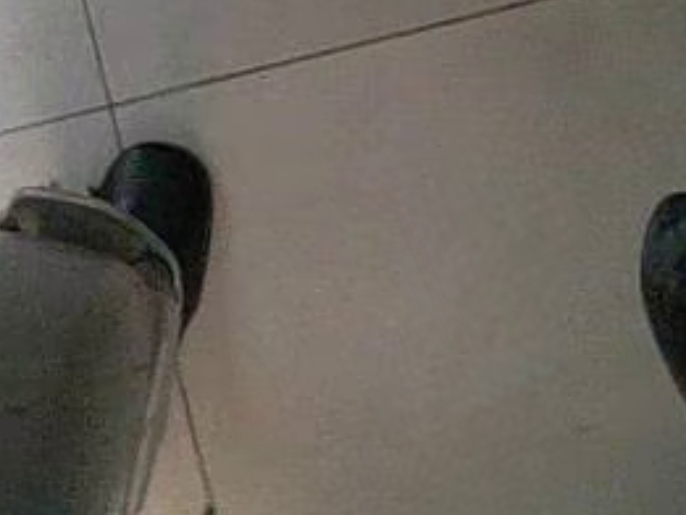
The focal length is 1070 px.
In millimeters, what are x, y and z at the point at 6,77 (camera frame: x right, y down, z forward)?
(-192, -102, 585)

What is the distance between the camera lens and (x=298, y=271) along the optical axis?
2.011 feet

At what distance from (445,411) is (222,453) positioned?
13.0cm

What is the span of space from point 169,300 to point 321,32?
286mm

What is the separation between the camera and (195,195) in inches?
23.04

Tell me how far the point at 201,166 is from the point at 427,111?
13.2 cm

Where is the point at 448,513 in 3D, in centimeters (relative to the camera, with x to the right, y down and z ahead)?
(5.8, 14.4, 63.8)

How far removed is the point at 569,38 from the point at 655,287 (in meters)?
0.533

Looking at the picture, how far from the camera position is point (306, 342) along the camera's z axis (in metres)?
0.619

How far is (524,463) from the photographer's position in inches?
25.12

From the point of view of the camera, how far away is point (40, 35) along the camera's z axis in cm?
58.6

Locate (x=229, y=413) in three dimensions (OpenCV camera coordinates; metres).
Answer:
(-0.066, 0.088, 0.620)

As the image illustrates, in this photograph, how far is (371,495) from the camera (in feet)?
2.076

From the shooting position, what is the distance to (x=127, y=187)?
1.858 feet

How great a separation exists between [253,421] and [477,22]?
0.856 feet

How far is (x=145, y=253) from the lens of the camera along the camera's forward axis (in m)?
0.338

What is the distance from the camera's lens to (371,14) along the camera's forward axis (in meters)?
0.601
